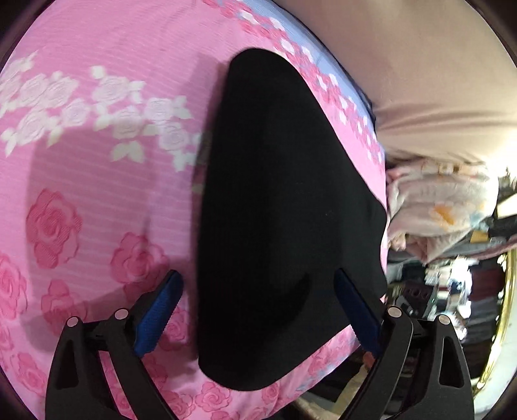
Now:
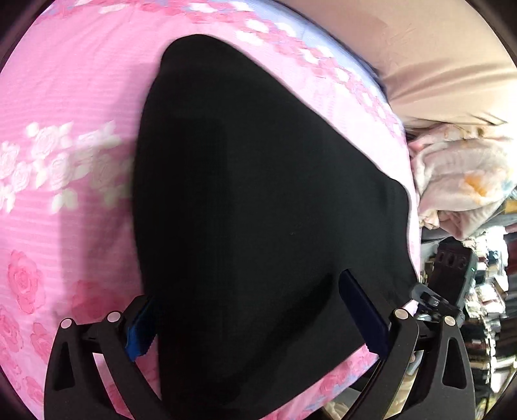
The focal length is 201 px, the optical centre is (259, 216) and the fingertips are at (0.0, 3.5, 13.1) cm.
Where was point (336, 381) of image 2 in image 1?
[321, 364]
